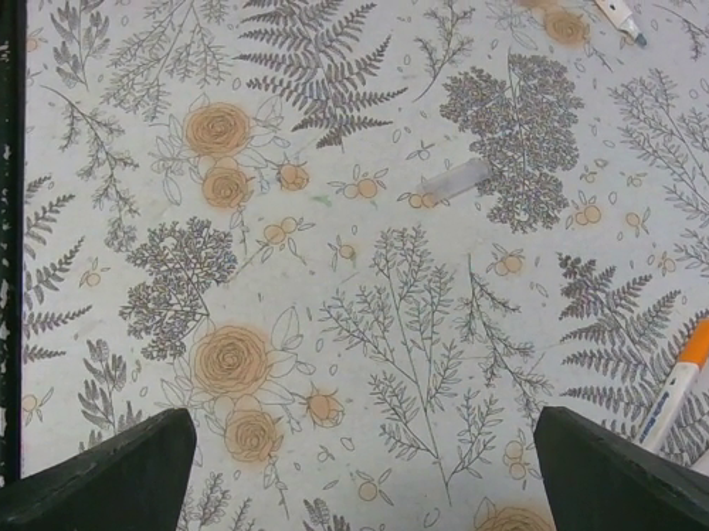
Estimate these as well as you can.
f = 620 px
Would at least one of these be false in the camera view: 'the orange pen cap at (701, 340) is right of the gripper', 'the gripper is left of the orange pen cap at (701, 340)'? No.
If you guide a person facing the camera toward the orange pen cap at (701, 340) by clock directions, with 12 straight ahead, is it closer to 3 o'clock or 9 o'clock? 9 o'clock.
